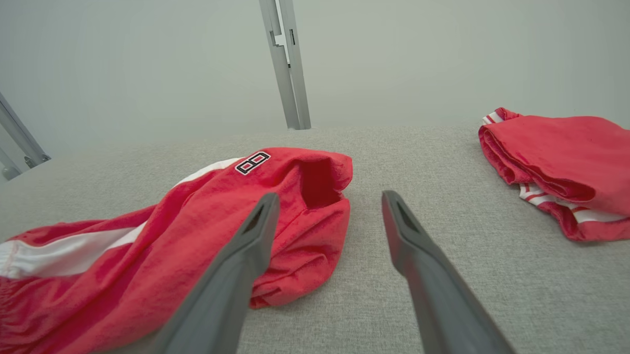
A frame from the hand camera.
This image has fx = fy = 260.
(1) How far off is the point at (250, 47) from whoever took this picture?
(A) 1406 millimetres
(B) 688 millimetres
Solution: B
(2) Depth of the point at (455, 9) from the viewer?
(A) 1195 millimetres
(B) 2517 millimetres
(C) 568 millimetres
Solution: C
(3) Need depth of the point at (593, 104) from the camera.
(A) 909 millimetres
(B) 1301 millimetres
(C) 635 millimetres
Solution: C
